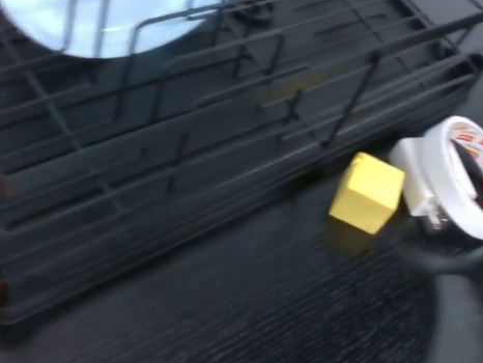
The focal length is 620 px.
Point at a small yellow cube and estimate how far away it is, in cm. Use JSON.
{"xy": [365, 191], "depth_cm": 42.9}
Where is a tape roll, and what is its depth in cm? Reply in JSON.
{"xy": [471, 179], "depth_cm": 51.0}
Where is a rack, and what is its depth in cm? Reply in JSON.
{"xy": [311, 64], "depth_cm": 53.7}
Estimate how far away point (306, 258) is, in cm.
41.9
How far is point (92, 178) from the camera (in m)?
0.389
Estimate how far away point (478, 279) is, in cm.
46.0
